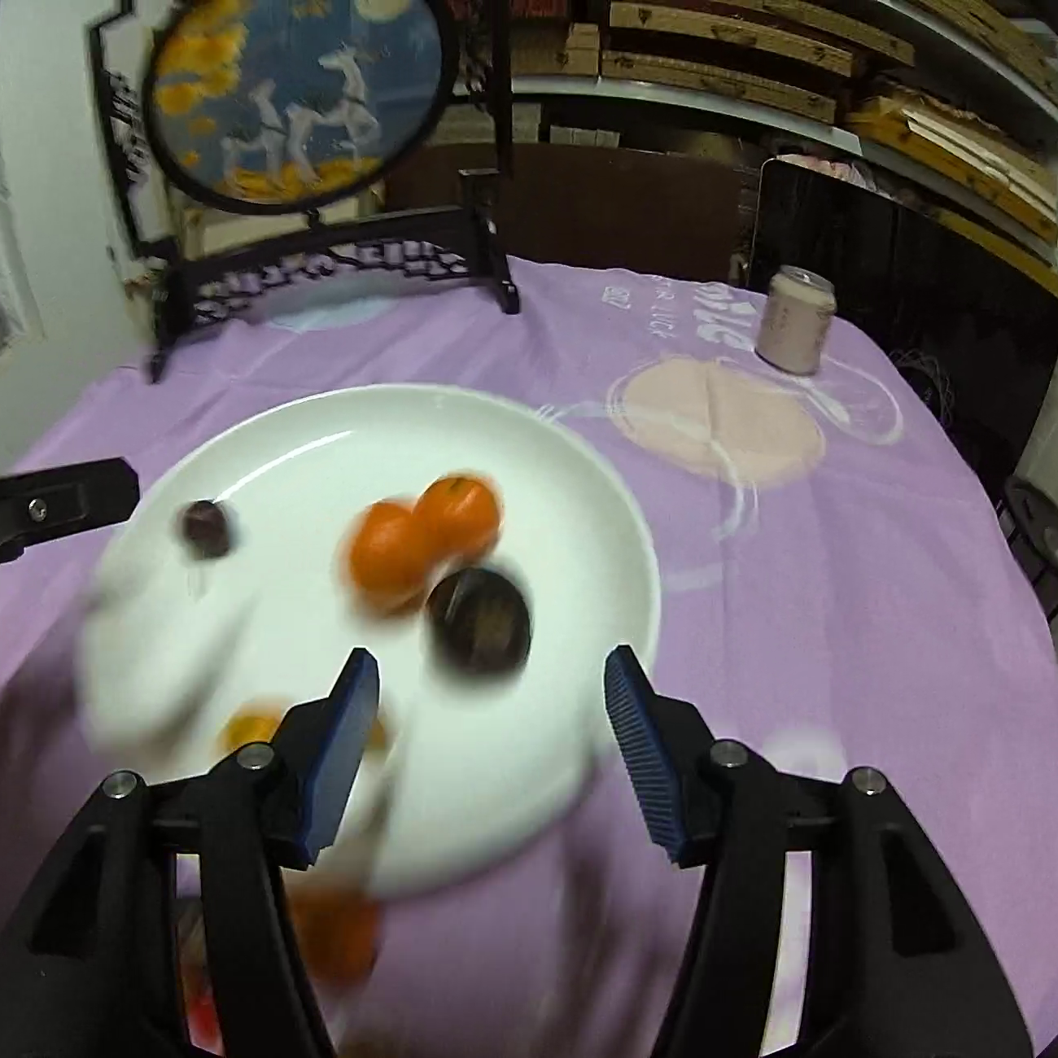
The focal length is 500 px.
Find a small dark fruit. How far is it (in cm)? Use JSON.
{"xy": [477, 611], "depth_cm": 17.5}
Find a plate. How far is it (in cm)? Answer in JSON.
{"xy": [183, 640], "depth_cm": 19.7}
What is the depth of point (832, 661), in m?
0.188
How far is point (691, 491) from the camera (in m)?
0.270
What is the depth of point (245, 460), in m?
0.260
